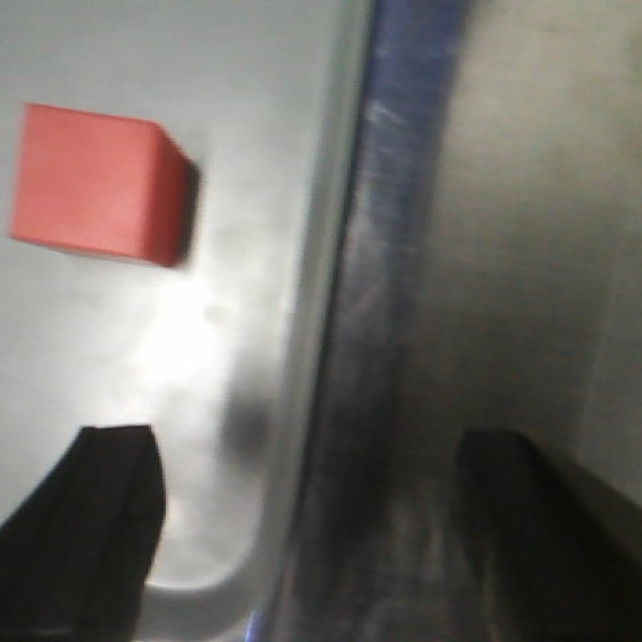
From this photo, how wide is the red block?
Maybe 4.8cm.
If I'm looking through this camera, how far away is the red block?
Somewhere near 16.6cm.
